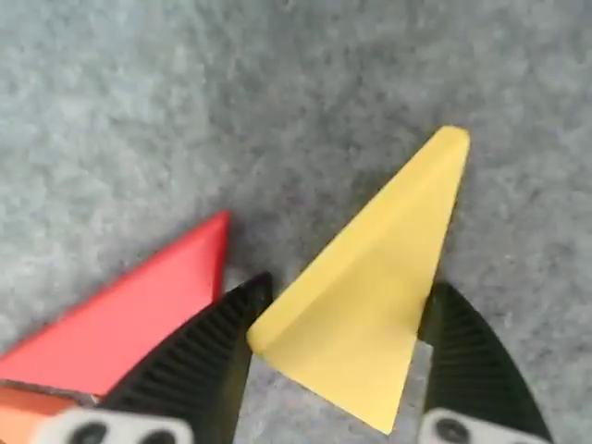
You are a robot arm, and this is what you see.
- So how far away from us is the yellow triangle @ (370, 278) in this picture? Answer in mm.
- I'd say 100 millimeters.
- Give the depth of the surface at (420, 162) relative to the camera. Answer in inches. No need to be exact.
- 4 inches from the camera.
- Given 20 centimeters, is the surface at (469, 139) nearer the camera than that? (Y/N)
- Y
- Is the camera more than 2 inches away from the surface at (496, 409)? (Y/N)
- Y
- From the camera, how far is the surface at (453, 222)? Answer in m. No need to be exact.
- Roughly 0.11 meters.
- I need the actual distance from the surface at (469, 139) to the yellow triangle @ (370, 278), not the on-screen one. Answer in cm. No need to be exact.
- It's about 4 centimeters.
